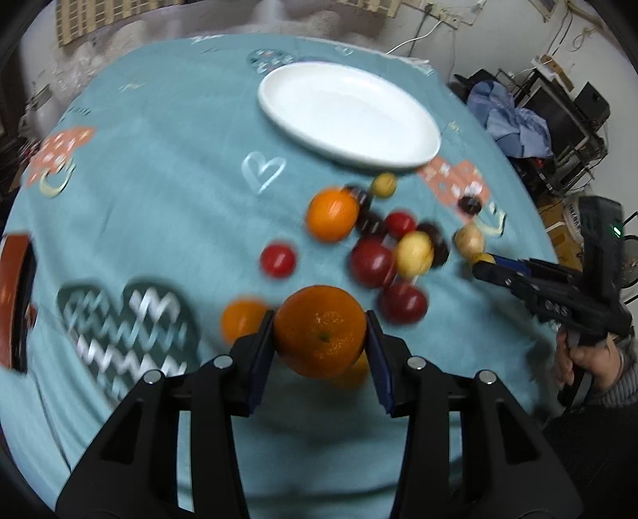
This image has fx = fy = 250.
Is the white oval plate at (347, 114) located more distant from the camera compared to pixel (115, 184)? Answer yes or no.
yes
Along the camera's optical axis, how much farther is pixel (471, 135) than pixel (221, 191) (centimeters)?
16.8
dist the white oval plate at (347, 114) to pixel (217, 311) (centimeters)?
30.0
Can you measure pixel (221, 348) to pixel (506, 155) (centimeters)?
115.9
Which sits further from the lens, pixel (221, 348) or pixel (118, 171)?
pixel (118, 171)
What's the camera's distance to pixel (217, 311) (centimeters)?
17.0
Checking: how far is pixel (115, 184) from pixel (118, 171) (centimeters)?
2.0
From where this photo was taken, how far away is pixel (506, 155) (centimeters)?
75.4
